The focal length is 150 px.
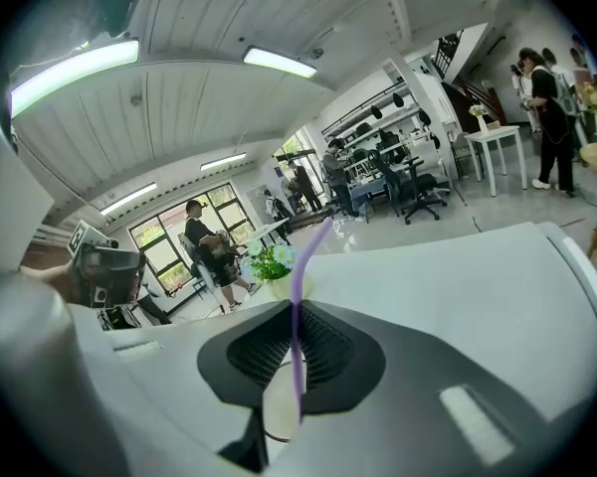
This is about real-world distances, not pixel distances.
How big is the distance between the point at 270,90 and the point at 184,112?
145.1 cm

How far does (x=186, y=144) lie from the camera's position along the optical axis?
2.160 m

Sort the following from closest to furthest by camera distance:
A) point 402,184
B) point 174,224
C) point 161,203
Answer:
point 402,184 < point 161,203 < point 174,224

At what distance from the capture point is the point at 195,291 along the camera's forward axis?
3900 millimetres

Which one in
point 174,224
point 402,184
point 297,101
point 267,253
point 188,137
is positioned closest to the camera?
point 267,253

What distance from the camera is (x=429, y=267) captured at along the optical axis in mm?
243

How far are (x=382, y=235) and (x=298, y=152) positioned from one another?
14.652ft

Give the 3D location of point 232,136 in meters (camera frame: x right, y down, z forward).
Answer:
(-1.494, -2.271, 2.824)

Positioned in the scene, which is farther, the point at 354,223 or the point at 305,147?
the point at 305,147

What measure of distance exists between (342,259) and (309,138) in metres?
5.979

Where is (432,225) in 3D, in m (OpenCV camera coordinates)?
(1.545, -0.138, 1.404)

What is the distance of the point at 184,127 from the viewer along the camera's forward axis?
172.9 centimetres

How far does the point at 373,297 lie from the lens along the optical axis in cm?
26.7

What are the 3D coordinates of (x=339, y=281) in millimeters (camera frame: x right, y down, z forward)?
(102, 108, 362)

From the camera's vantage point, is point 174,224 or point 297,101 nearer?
point 297,101

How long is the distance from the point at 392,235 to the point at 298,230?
2914 millimetres

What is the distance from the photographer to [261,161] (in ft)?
15.183

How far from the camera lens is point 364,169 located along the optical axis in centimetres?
305.9

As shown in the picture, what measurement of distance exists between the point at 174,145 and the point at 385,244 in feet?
12.086

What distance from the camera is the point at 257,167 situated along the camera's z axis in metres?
4.913

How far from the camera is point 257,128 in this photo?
3.047 metres

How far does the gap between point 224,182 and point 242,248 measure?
2382 millimetres

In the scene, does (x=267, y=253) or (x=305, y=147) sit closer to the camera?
(x=267, y=253)
